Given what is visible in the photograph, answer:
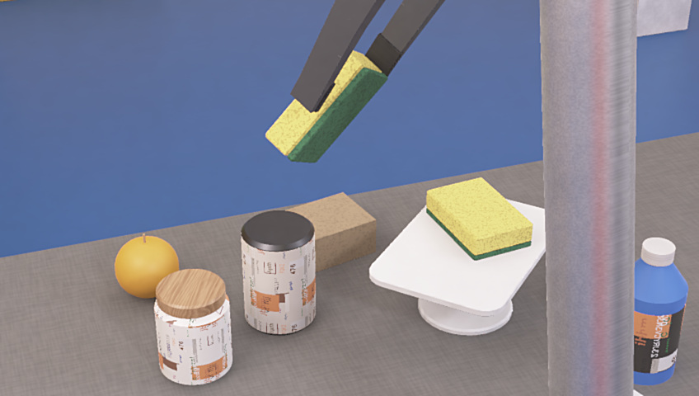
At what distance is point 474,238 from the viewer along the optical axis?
1.23m

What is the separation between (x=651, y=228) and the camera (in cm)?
144.9

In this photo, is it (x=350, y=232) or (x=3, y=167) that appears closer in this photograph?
(x=350, y=232)

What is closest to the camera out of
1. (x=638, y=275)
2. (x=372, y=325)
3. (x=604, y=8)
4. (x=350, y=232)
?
(x=604, y=8)

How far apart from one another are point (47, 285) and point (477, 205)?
1.553 feet

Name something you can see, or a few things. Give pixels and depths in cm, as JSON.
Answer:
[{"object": "box", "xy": [339, 230], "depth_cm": 135.9}, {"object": "sponge", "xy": [332, 117], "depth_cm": 96.2}]

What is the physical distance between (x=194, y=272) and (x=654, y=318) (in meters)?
0.44

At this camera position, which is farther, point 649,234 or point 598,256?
point 649,234

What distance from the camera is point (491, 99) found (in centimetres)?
315.8

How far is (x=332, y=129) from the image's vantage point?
0.99 metres

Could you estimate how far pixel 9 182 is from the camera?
9.143ft

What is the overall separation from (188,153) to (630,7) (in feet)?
7.36

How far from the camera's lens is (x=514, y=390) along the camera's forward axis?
47.04 inches

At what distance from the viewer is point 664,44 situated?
3461 millimetres

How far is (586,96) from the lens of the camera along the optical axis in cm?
74.1

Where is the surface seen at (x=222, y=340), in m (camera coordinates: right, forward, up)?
(-0.121, 1.185, -0.136)

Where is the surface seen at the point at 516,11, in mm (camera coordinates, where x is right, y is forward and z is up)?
(493, 3659, 549)

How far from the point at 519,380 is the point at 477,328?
8.2 cm
